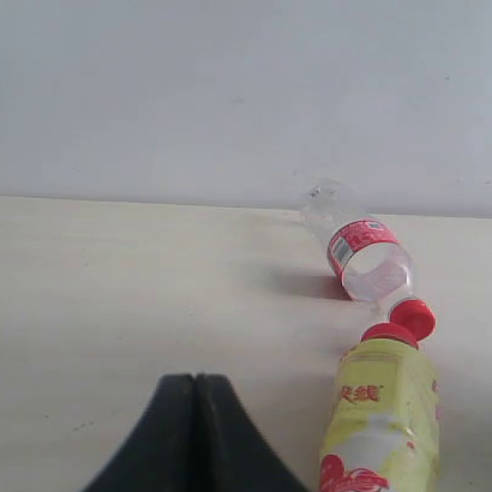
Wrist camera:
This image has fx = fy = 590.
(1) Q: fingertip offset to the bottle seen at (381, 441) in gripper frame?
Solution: 9.6 centimeters to the right, 12.5 centimeters down, 15.7 centimeters forward
